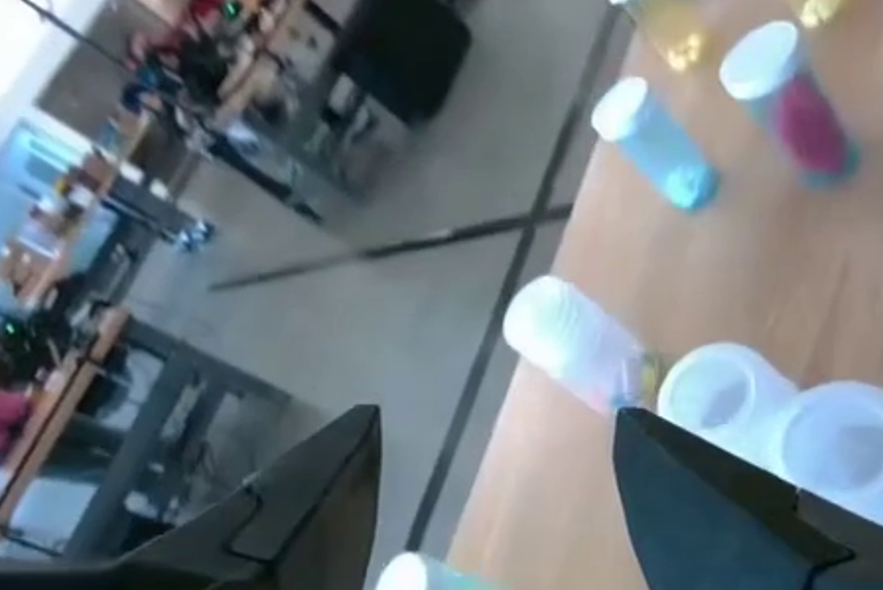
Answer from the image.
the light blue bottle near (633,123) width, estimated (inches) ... 0.9
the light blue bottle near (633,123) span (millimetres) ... 64
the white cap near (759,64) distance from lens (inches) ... 8.3
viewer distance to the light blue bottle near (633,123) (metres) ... 0.252
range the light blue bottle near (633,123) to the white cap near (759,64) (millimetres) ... 51
